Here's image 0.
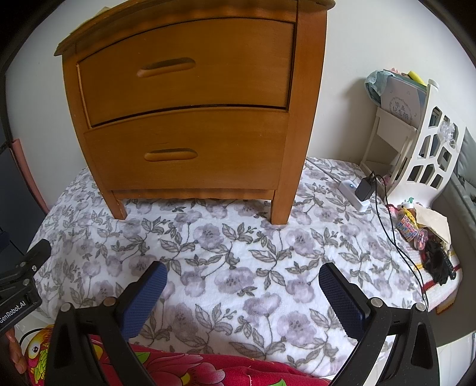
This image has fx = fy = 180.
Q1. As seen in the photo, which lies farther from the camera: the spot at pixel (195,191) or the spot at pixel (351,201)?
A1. The spot at pixel (351,201).

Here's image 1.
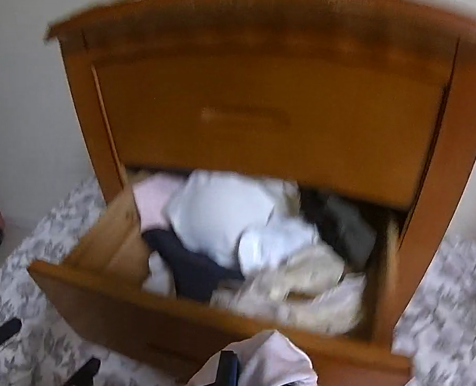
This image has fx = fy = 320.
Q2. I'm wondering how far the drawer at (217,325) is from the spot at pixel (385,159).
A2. Approximately 232 mm.

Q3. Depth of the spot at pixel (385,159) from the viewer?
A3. Approximately 308 mm.

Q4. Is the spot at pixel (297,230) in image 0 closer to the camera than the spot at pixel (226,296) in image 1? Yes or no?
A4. No.

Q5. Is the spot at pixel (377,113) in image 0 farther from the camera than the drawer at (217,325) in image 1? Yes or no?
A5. Yes.

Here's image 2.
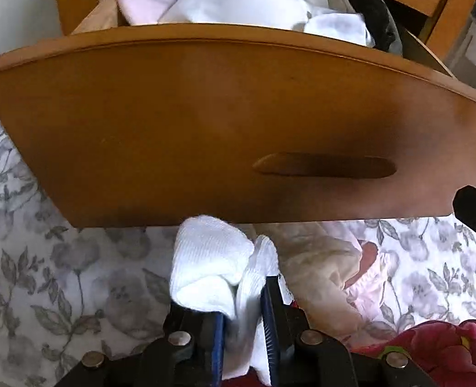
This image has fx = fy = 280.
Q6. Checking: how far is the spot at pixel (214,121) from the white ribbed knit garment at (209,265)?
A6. Approximately 66 mm.

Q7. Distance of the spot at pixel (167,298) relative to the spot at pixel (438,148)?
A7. Approximately 298 mm.

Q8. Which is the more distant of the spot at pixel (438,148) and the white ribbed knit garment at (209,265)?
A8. The spot at pixel (438,148).

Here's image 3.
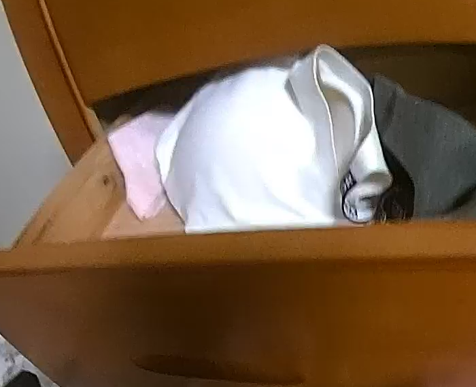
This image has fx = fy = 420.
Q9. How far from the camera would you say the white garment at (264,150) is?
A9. Approximately 295 mm.

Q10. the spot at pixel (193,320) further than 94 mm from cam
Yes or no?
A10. Yes.

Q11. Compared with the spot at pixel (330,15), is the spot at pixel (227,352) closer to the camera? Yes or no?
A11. Yes.

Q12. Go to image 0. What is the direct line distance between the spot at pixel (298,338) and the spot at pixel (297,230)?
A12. Approximately 249 mm.

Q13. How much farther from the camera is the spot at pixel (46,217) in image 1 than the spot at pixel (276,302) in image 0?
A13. 517 mm.

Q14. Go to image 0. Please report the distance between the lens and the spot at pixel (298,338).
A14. Approximately 255 mm.

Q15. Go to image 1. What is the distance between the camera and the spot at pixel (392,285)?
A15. Approximately 285 mm.

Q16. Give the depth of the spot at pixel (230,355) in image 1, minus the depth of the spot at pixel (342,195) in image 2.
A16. -94 mm.

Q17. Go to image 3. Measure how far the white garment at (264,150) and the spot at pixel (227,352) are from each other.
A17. Approximately 156 mm.

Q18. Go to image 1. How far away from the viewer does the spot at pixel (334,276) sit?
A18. Approximately 324 mm.

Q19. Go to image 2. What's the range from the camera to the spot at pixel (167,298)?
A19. Approximately 293 mm.

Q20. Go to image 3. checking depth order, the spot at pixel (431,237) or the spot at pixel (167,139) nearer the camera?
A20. The spot at pixel (431,237).

